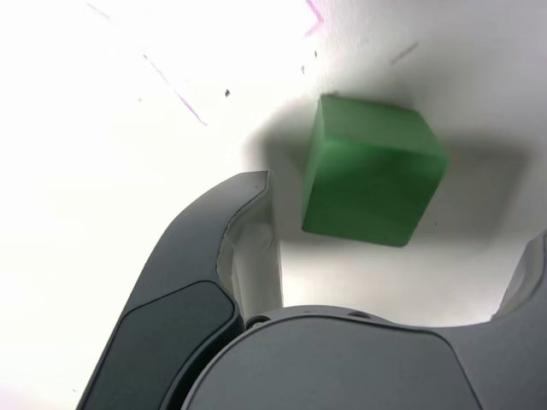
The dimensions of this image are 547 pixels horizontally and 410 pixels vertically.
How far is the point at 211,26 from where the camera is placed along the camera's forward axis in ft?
0.400

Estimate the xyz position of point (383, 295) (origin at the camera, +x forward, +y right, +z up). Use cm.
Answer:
(20.1, 6.8, -5.4)

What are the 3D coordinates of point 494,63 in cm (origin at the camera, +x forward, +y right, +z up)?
(12.0, 8.1, 5.2)

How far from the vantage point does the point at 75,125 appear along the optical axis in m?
0.151

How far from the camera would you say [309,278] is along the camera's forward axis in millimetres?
198

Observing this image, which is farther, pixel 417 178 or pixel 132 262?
pixel 132 262

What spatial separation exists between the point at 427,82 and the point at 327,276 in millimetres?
116

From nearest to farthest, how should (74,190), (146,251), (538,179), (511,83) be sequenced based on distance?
(511,83)
(538,179)
(74,190)
(146,251)

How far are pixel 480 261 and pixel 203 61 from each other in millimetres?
171

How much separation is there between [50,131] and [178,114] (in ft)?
0.209

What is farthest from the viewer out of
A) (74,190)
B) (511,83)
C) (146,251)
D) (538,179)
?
(146,251)

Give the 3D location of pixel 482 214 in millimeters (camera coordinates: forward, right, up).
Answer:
(160, 102, -4)

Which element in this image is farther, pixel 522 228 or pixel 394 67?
pixel 522 228

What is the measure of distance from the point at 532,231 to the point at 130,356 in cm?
18.6

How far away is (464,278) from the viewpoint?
0.612 ft

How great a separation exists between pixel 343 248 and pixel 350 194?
8.2cm

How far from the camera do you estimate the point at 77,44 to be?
13.0 cm

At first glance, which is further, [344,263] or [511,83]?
[344,263]

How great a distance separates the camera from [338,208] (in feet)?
0.354

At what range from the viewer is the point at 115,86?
0.455 feet

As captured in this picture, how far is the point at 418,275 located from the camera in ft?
0.618

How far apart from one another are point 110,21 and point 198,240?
9.6cm

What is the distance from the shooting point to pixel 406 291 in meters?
0.198
